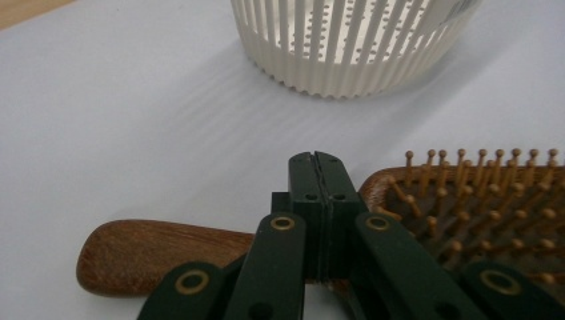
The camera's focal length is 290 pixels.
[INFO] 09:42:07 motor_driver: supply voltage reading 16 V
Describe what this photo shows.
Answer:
A brush with a brown handle and rounded bristles lies on a pale surface, partly hidden behind a dark gripper. Part of a slotted basket is visible at the top of the photo.
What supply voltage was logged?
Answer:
The logged supply voltage was 16 V.
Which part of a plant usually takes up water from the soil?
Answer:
The roots
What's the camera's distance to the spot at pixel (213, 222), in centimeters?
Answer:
13.7 centimetres
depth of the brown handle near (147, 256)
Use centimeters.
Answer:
11.5 centimetres
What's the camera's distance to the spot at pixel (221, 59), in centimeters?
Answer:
18.8 centimetres
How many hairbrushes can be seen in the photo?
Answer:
There is one hairbrush.
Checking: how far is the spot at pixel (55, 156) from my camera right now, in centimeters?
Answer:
15.5 centimetres
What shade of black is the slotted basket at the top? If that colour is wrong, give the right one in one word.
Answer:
White
